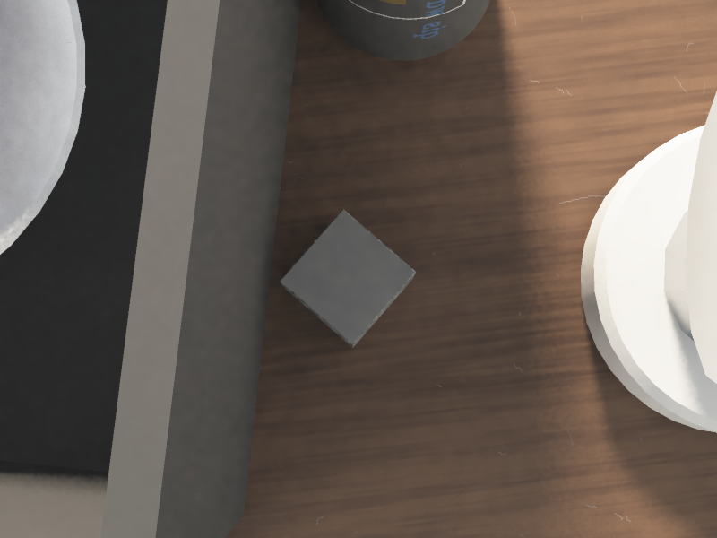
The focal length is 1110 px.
Can you tell if the cube at [348, 278] is closer to the camera than the point at [228, 70]? Answer yes or no.
=> no
Quick one: depth of the point at [119, 311]? Tell me briefly.
=> Looks like 18.7 in.
distance from camera to the point at [30, 282]? Tell me briefly.
=> Roughly 18.8 in.
camera to the point at [121, 32] distance pls
Tell me briefly.
=> Roughly 19.2 in.
Check: the point at [88, 151] nearer than 10 in to camera? Answer yes or no.
=> no
In this picture, how far from the camera is the point at [445, 58]? Tell me briefly.
=> Its depth is about 19.3 in.
Need depth of the point at [286, 126] from the camera. Tell me briefly.
=> About 19.0 in from the camera.
